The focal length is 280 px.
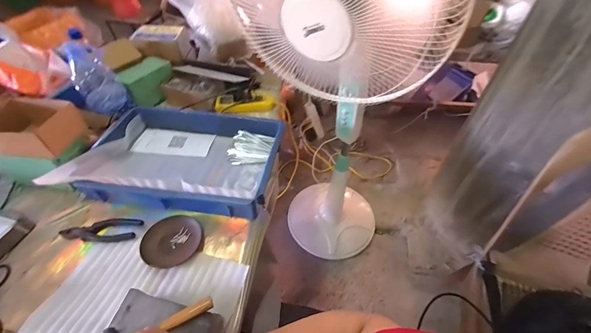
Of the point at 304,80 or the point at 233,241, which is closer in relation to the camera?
the point at 233,241

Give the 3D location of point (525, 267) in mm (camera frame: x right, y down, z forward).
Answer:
(609, 268, 730)

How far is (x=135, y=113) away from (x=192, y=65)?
0.31m

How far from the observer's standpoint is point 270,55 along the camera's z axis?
0.60m

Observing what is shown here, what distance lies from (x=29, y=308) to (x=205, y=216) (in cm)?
33.4

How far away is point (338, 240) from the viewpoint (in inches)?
44.43

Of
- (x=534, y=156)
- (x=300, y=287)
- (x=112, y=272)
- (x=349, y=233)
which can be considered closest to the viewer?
(x=112, y=272)

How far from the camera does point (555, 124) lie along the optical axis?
0.67m

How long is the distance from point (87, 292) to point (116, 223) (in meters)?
0.14

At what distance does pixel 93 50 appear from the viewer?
0.88 m

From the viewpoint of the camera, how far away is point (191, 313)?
426 millimetres

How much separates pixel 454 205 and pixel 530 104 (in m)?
0.45

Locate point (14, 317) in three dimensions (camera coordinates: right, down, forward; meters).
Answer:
(-0.492, 0.265, 0.482)

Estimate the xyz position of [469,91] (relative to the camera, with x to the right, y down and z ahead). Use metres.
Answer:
(1.107, -0.476, 1.751)

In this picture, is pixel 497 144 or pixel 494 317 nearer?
pixel 494 317

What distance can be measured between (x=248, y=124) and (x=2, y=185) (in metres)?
0.63

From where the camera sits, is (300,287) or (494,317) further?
(300,287)

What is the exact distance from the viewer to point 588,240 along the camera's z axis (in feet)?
2.13

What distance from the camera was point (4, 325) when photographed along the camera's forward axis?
473 mm

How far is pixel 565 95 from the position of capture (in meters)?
0.63

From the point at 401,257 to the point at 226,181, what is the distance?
33.14 inches

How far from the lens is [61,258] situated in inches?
22.11

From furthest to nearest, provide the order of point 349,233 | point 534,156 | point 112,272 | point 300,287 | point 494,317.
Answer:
1. point 349,233
2. point 300,287
3. point 534,156
4. point 494,317
5. point 112,272
